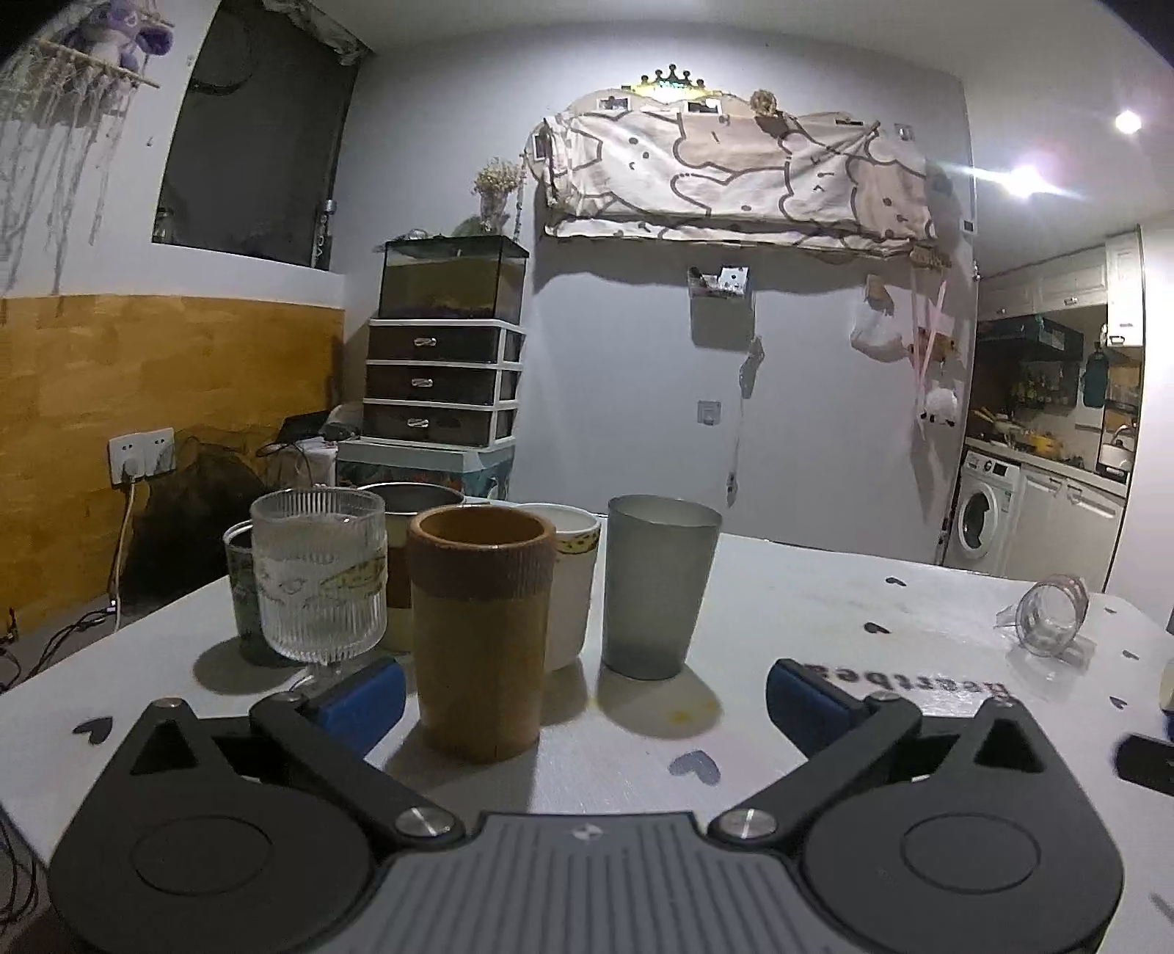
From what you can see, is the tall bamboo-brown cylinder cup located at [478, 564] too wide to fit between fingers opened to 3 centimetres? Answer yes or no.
yes

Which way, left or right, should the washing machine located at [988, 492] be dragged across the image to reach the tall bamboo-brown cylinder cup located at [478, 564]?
left

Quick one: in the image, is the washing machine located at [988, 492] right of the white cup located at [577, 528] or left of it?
right

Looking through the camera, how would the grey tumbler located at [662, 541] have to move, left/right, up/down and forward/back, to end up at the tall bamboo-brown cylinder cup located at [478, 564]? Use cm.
left 9 centimetres, down 1 centimetre, back 10 centimetres

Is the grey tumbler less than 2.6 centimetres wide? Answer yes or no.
no

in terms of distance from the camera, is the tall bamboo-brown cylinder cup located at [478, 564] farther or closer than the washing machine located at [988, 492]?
closer

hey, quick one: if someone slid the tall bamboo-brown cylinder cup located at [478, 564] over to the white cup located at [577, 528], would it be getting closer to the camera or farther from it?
farther

